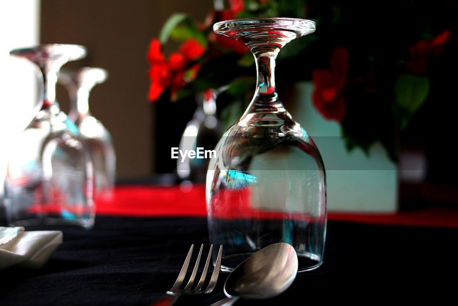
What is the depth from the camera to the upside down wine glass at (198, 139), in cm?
109.6
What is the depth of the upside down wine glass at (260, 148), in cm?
47.2
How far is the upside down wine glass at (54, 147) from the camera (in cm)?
73.4
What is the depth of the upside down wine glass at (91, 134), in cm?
108.9
